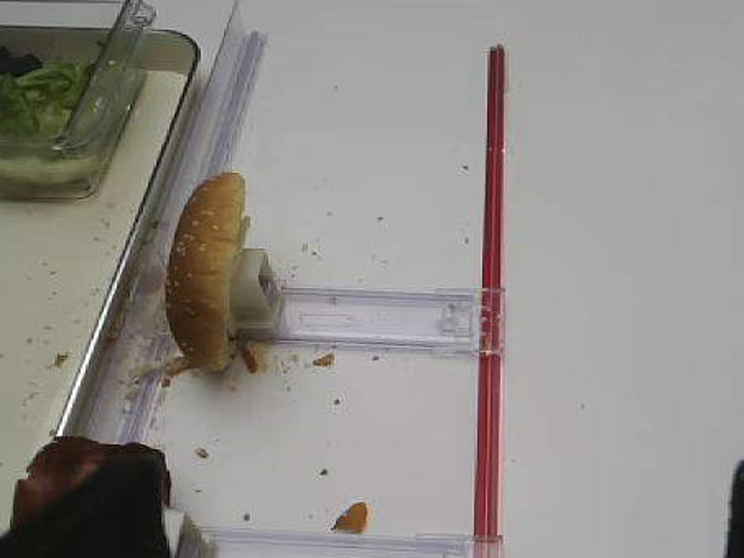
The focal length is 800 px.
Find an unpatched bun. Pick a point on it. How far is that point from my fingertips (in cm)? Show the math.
Where the fingertips would meet: pixel (446, 519), depth ≈ 11.9 cm
Unpatched bun: pixel (209, 231), depth ≈ 34.3 cm
Forward = object depth − fingertip depth = 34.3 − 11.9 = 22.4 cm
Right of the fingertips ≈ -10.1 cm
Down from the fingertips ≈ -6.1 cm
Straight-line distance = √(forward² + right² + down²) = √(22.4² + (-10.1)² + (-6.1)²) = 25.3 cm
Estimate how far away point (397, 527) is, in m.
0.35
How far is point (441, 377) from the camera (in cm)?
39.2
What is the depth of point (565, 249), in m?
0.44
